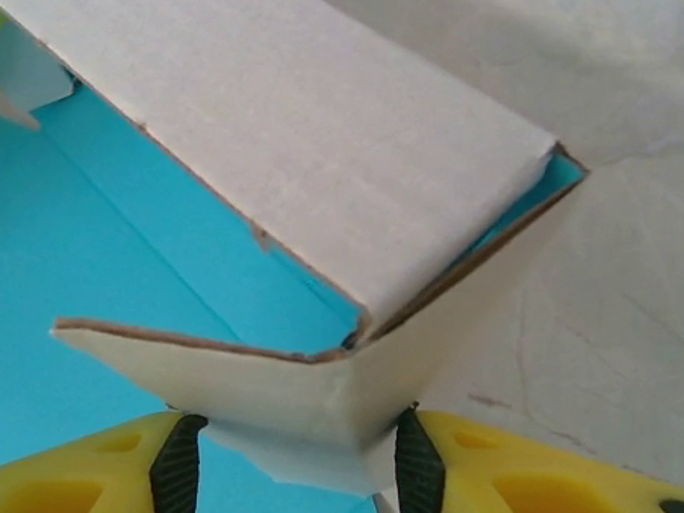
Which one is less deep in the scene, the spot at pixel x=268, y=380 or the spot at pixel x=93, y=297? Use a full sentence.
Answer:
In the depth comparison of the spot at pixel x=268, y=380 and the spot at pixel x=93, y=297, the closer one is the spot at pixel x=268, y=380.
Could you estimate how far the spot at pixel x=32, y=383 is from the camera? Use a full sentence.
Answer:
Seen from the camera, the spot at pixel x=32, y=383 lies at a depth of 20 cm.
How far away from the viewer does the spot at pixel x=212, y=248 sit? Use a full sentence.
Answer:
The image puts the spot at pixel x=212, y=248 at a depth of 20 cm.
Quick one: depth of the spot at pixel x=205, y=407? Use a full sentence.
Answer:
The camera is separated from the spot at pixel x=205, y=407 by 9 cm.
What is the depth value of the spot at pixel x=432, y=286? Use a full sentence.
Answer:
From the viewpoint of this photo, the spot at pixel x=432, y=286 is 6 cm away.
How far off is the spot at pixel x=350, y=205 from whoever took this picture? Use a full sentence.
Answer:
The spot at pixel x=350, y=205 lies at roughly 7 cm from the camera.
